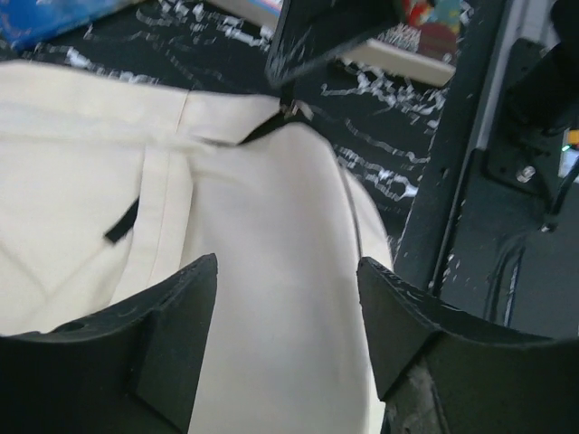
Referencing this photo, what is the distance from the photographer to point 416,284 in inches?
11.97

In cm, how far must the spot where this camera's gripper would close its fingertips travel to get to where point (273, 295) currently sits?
10.4

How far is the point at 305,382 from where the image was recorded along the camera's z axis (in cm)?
22.6

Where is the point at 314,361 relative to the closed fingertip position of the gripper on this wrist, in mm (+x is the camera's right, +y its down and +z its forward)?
(17, 72, 79)

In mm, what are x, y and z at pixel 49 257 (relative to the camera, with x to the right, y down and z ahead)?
(-173, 26, 250)

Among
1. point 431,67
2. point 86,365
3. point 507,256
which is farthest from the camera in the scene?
point 431,67

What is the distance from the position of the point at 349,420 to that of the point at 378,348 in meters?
0.12

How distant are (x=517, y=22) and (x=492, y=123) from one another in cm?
17.0

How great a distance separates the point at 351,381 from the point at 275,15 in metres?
0.35

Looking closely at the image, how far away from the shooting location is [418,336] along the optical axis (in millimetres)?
81

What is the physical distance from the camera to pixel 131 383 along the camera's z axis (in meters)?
0.07

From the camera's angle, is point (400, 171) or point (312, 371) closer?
point (312, 371)

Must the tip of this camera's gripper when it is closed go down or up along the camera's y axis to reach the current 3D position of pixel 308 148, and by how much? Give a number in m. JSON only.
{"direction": "up", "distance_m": 0.073}

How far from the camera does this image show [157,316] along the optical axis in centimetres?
8.5

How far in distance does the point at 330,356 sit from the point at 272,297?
55 millimetres

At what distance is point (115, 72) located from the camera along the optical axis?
0.35 metres

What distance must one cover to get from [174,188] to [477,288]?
26.4 cm

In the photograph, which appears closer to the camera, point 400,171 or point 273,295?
point 273,295

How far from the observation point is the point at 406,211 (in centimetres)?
32.0

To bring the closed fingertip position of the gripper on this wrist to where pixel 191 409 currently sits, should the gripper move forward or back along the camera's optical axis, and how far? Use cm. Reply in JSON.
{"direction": "back", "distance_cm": 3.4}

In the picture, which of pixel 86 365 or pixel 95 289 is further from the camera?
pixel 95 289

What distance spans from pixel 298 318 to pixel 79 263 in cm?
16.2

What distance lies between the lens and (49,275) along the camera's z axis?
24.6 centimetres

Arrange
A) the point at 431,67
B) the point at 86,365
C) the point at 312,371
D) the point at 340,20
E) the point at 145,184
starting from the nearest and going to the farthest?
the point at 86,365, the point at 340,20, the point at 312,371, the point at 145,184, the point at 431,67

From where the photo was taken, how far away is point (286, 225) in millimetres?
263

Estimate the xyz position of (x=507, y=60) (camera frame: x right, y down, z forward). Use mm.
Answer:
(248, -184, 399)

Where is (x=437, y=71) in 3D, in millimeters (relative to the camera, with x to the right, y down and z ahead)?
(151, -154, 362)
